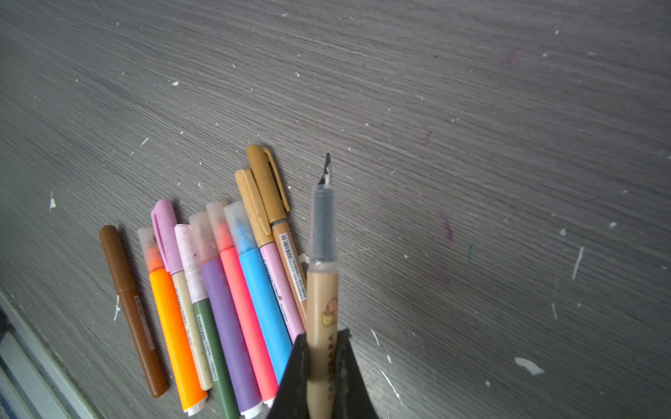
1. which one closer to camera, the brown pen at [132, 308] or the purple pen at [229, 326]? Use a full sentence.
Between the brown pen at [132, 308] and the purple pen at [229, 326], the one that comes first in depth is the purple pen.
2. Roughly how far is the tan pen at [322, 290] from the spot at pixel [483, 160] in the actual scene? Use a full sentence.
The distance of the tan pen at [322, 290] from the spot at pixel [483, 160] is about 12.7 cm.
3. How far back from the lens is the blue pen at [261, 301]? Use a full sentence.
The blue pen at [261, 301] lies at roughly 15.5 cm from the camera.
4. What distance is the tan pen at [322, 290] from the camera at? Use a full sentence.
Seen from the camera, the tan pen at [322, 290] lies at a depth of 8.0 cm.
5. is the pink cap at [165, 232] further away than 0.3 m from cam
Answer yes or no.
No.
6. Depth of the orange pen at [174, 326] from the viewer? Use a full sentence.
The estimated depth of the orange pen at [174, 326] from the camera is 17.2 cm.
